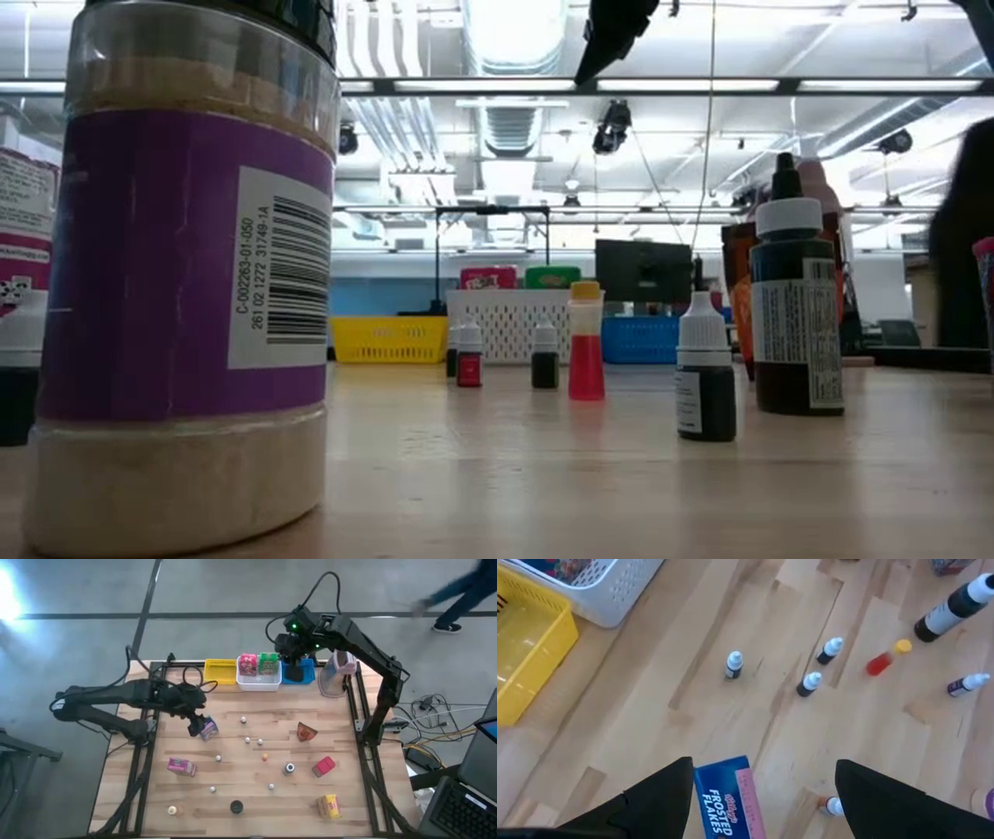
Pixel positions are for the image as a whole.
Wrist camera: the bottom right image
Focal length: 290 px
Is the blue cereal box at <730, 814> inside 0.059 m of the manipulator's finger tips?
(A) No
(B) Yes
(A)
